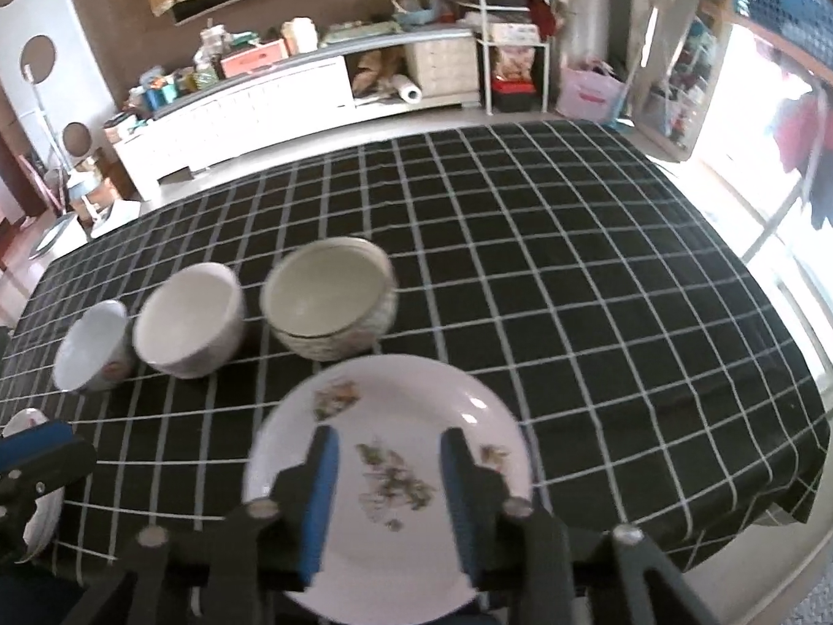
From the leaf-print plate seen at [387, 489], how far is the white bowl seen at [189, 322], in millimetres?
Roughly 238 millimetres.
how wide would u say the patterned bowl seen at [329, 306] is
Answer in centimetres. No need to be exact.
About 10 centimetres, judging by the image.
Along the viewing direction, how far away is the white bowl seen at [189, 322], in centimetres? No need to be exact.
The camera is 32 centimetres from the white bowl seen at [189, 322].
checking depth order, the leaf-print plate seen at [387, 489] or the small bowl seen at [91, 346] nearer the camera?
The leaf-print plate is closest.
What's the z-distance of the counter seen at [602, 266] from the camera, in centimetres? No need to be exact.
32 centimetres, roughly.
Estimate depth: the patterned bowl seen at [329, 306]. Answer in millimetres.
Depth: 300 millimetres.
